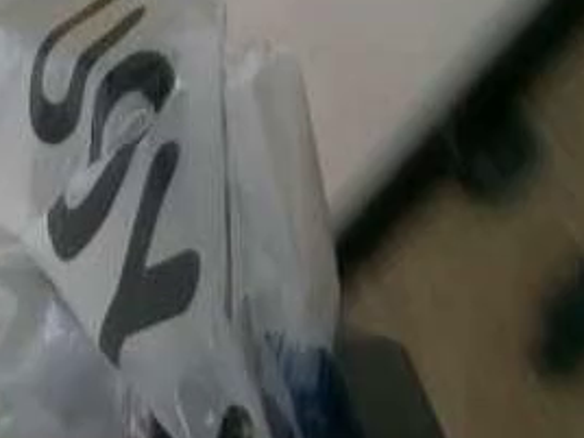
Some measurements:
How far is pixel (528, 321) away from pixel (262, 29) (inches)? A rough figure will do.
9in
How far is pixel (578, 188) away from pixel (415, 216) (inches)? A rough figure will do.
4in
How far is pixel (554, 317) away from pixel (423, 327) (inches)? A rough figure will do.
3in
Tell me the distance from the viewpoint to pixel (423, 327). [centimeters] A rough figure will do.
51cm
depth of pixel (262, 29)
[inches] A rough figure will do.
17in
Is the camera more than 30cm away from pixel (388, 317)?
Yep
